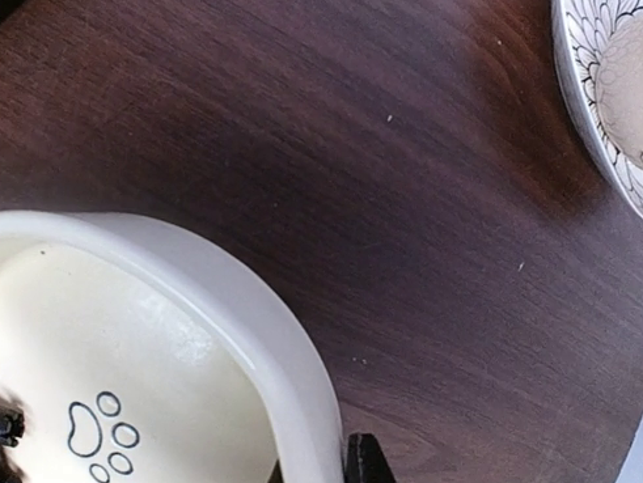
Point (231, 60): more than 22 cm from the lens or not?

No.

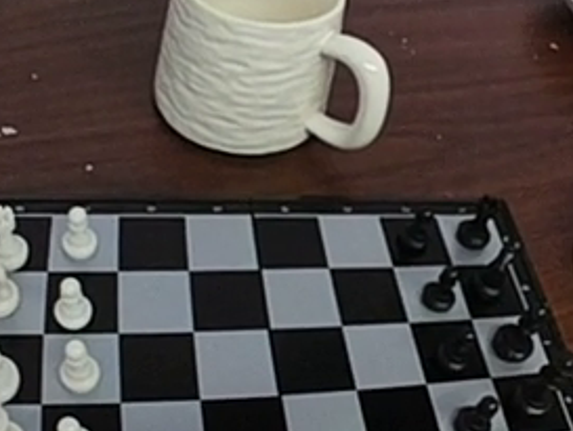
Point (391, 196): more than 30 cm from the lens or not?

Yes.

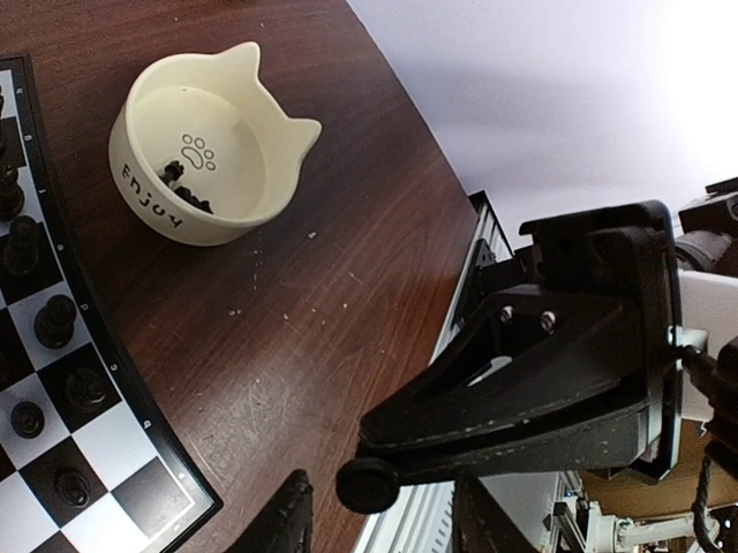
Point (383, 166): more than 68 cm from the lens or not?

No.

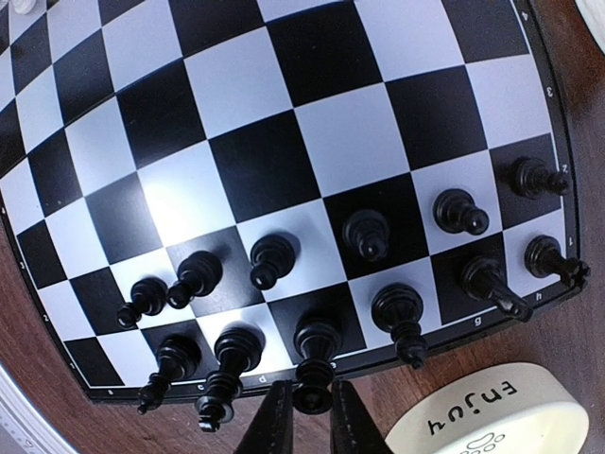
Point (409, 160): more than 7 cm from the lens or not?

Yes.

